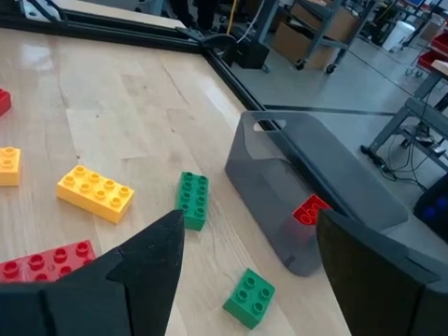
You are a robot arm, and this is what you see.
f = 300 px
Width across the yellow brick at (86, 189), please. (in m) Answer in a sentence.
A grasp on the yellow brick at (86, 189) requires a jaw opening of about 0.034 metres.

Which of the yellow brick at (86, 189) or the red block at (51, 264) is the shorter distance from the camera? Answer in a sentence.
In this photo, of the yellow brick at (86, 189) and the red block at (51, 264), the one closer to the camera is the red block.

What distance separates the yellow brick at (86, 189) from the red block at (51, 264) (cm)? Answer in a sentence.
The yellow brick at (86, 189) and the red block at (51, 264) sit about 7.5 centimetres from each other.

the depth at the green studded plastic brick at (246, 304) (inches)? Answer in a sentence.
In camera coordinates, the green studded plastic brick at (246, 304) has a depth of 10.1 inches.

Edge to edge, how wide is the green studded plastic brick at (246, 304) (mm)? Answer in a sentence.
The green studded plastic brick at (246, 304) is approximately 30 millimetres in width.

